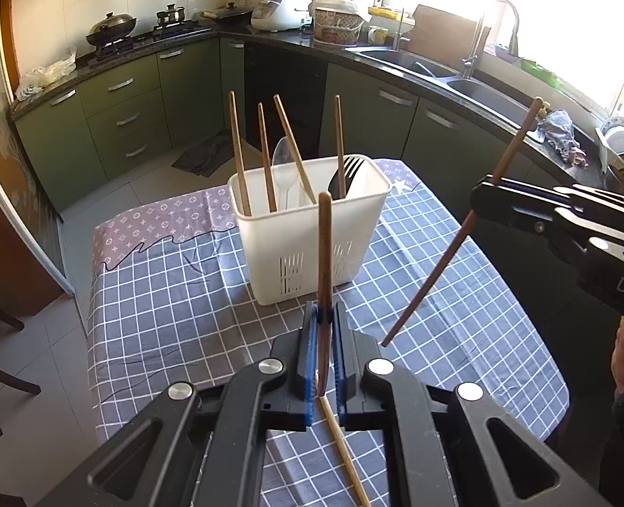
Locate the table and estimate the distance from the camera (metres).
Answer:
(162, 290), 0.346 metres

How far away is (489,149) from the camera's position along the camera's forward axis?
2.225ft

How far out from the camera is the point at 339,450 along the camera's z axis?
0.244 m

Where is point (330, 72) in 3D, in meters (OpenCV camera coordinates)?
(0.066, -0.690, 0.940)

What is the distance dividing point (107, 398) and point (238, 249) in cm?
27.4

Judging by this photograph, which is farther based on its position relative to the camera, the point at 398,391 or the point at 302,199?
the point at 302,199

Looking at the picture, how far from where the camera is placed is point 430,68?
97.4cm

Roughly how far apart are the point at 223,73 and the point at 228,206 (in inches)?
58.81

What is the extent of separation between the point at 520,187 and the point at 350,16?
46.80 inches

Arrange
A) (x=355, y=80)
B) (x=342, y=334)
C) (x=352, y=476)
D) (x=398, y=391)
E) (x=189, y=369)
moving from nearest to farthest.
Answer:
1. (x=398, y=391)
2. (x=342, y=334)
3. (x=352, y=476)
4. (x=189, y=369)
5. (x=355, y=80)

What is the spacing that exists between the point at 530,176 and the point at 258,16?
1.420 m

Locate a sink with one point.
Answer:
[424, 70]

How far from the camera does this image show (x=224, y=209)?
44.1cm

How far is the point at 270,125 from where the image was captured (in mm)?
1436

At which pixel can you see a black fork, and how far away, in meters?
(349,175), 0.300 meters

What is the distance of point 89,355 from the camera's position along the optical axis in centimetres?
28.1

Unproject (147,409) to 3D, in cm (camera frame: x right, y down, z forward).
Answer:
(-4.4, 4.2, 5.9)

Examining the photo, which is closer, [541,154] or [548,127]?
[541,154]

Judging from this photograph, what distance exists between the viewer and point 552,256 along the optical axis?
662mm

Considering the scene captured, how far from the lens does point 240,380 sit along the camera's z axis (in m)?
0.075

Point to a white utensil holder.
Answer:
(312, 224)

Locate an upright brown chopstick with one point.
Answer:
(324, 253)
